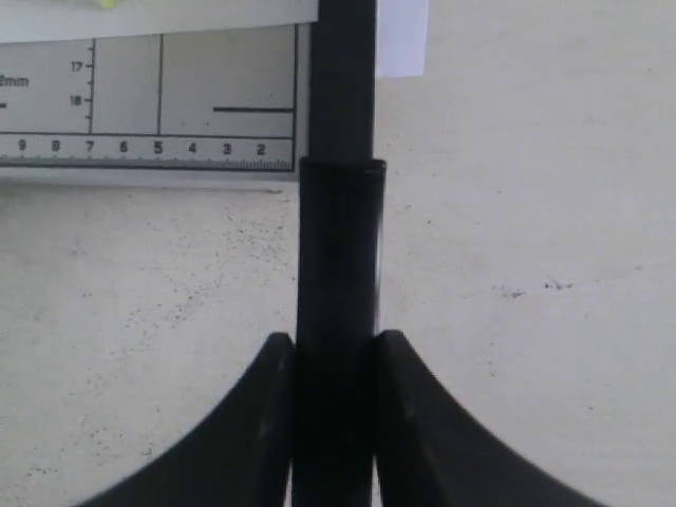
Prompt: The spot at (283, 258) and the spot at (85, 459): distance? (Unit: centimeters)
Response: 10.2

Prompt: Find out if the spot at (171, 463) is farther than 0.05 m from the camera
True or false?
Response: true

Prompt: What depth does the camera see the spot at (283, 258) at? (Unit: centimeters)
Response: 18.8

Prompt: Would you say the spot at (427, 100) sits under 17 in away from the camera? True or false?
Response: true

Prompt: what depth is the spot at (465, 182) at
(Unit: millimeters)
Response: 185

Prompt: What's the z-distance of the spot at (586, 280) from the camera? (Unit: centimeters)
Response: 18.2

